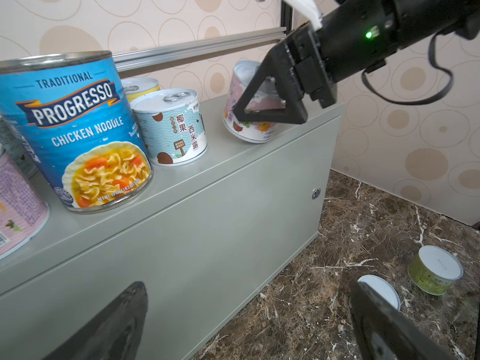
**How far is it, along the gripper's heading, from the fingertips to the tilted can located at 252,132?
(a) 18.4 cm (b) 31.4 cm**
a

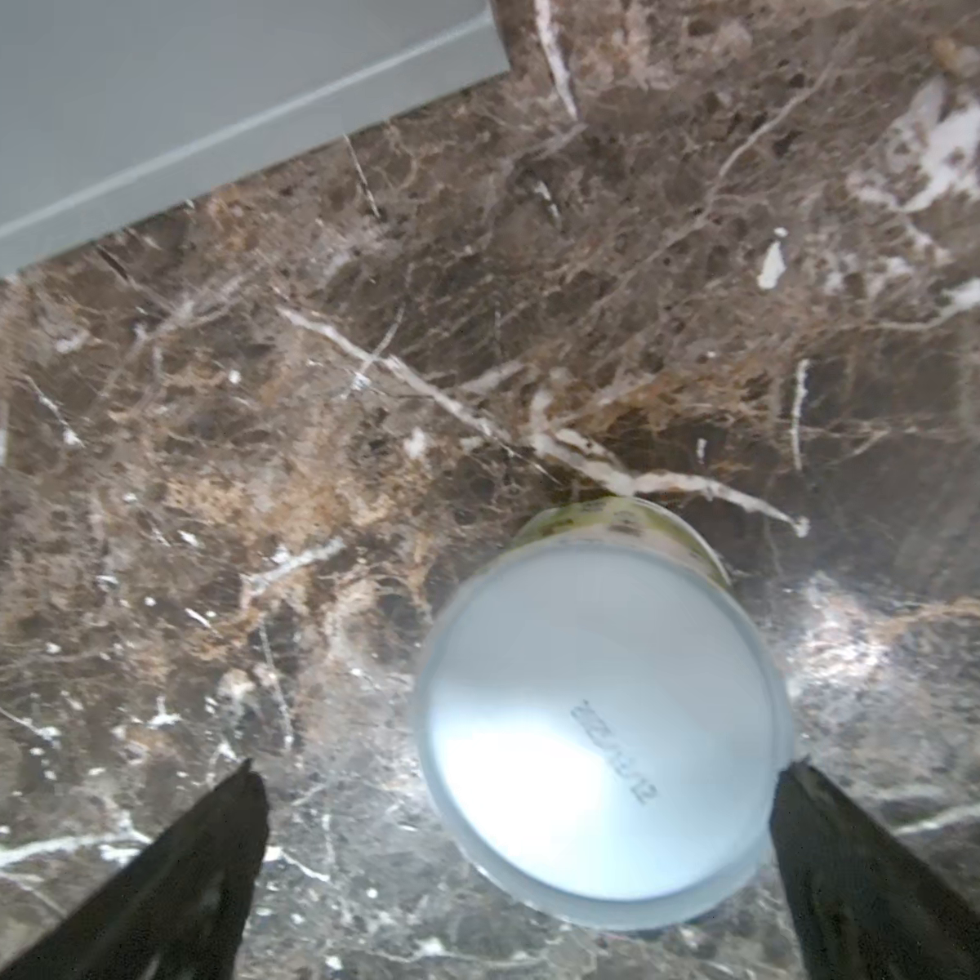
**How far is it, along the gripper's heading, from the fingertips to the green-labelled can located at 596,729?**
1.3 cm

